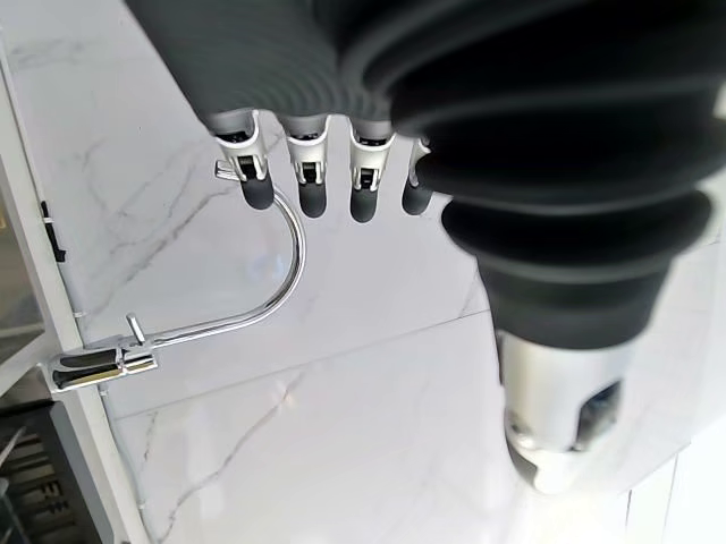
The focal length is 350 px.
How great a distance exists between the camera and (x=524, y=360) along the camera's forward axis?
0.065m

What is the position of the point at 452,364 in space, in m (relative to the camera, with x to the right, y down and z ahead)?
(0.189, 0.174, 0.807)

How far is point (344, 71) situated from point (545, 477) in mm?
102

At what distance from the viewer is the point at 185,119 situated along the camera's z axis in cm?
49.9

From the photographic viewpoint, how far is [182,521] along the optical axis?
0.589 meters

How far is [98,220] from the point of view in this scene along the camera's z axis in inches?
18.59

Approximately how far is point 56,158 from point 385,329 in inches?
22.10

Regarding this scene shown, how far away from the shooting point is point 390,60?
0.187 ft

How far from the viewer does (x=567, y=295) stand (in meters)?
0.054

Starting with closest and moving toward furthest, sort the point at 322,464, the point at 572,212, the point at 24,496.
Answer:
the point at 572,212
the point at 24,496
the point at 322,464

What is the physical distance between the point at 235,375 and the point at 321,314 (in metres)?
0.178

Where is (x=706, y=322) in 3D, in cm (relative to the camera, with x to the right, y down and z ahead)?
(127.6, 12.9, 131.4)

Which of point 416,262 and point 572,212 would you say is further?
point 416,262

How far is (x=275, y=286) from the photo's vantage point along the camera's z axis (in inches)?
23.39

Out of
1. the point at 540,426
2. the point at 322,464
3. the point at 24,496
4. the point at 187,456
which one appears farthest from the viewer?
the point at 322,464

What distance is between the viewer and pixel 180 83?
0.077m

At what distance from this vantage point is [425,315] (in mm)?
748

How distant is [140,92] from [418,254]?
51.0 centimetres

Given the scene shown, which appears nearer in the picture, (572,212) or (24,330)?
(572,212)

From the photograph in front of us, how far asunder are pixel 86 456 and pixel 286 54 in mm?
522

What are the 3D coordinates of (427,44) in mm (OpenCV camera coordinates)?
(9, -37, 53)

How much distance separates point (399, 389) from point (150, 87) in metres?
0.667

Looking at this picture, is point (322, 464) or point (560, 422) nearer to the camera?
point (560, 422)
